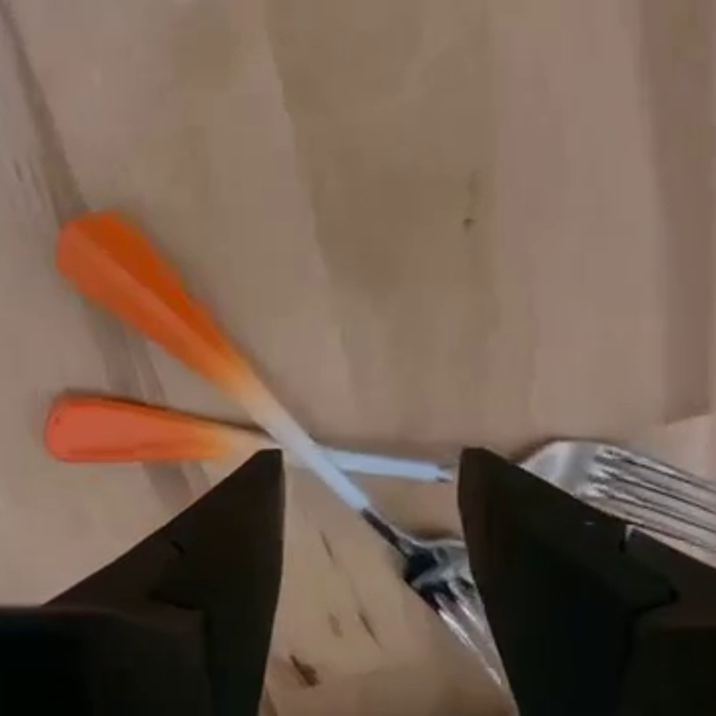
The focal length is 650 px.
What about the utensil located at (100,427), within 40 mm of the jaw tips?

No.

